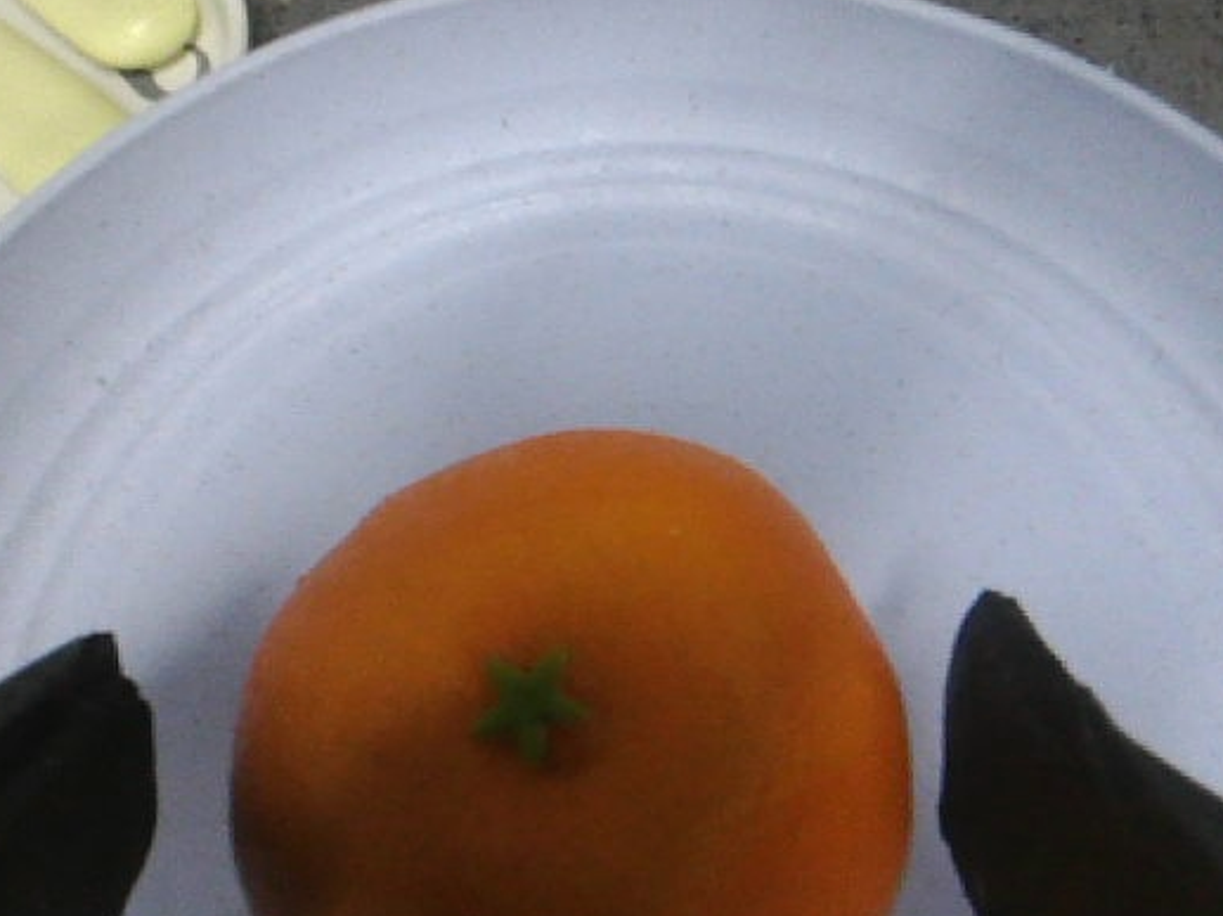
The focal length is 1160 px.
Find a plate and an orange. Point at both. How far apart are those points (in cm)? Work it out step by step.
Plate: pixel (836, 233), depth: about 18.3 cm
Orange: pixel (571, 808), depth: about 10.1 cm
Difference across the image: about 7.9 cm
Depth difference = 18.3 - 10.1 = 8.2 cm
Distance = sqrt(difference across the image^2 + depth difference^2) = sqrt(7.9^2 + 8.2^2) = 11.4 cm
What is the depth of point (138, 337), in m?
0.170
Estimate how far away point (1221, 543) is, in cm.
16.5
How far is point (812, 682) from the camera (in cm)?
10.8
